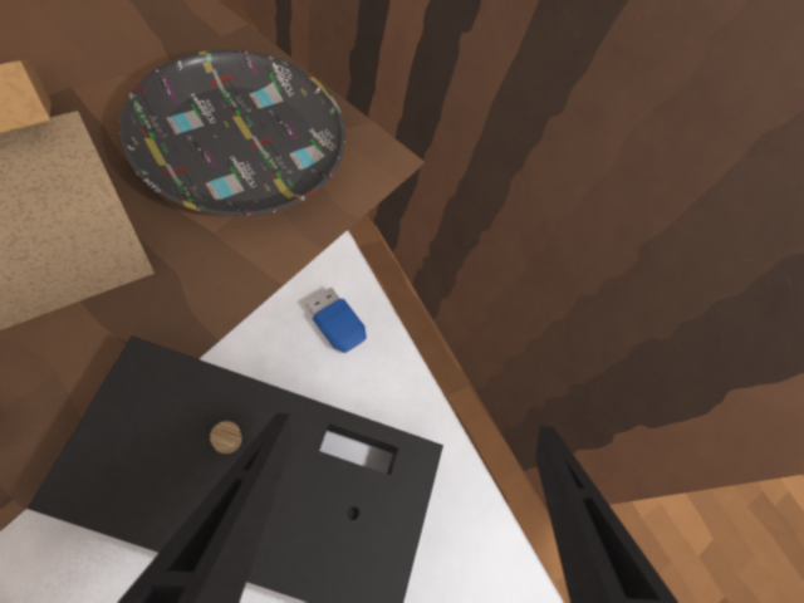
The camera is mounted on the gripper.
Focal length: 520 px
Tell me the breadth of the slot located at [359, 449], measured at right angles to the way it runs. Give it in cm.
1.4 centimetres.

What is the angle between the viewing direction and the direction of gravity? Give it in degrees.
28°.

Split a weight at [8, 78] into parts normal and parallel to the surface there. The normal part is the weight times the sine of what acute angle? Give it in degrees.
39°.

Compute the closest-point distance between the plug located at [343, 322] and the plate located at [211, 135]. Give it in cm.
5.4 centimetres.

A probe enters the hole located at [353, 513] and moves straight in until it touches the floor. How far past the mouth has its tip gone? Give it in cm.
0.4 centimetres.

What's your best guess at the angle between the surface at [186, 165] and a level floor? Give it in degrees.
0°.

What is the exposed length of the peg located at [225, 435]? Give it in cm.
0.8 centimetres.

